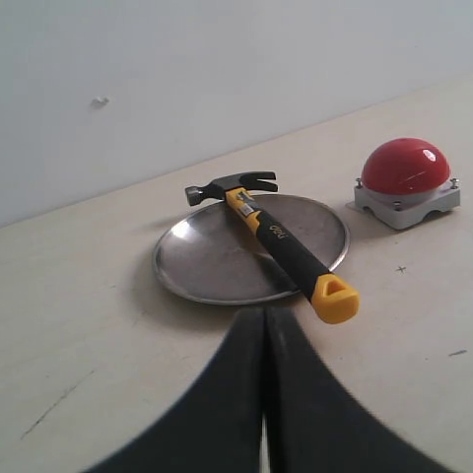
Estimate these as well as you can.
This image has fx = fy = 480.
Which sits in front relative to the camera, the hammer or the red button?
=> hammer
Determine the physical width of the red button. [cm] Round it. Leave out the unit.
=> 9
What distance separates the silver plate from the camera? [cm] Round it. Leave out the unit.
=> 51
